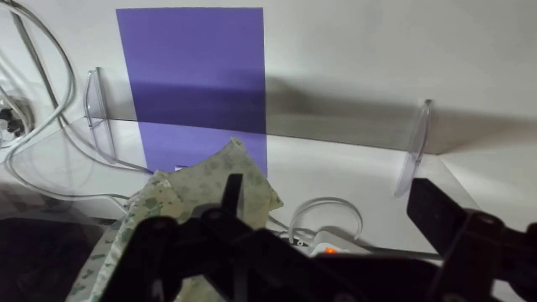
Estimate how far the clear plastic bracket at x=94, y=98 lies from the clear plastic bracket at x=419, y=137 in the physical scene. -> Close to 63.0 cm.
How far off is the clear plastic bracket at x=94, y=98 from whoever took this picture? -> I'd say 60.8 cm.
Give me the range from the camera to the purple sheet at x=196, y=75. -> Close to 57.1 cm.
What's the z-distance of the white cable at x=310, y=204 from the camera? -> It's about 66.6 cm away.
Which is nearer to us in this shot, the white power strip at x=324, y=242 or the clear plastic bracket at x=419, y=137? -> The clear plastic bracket is in front.
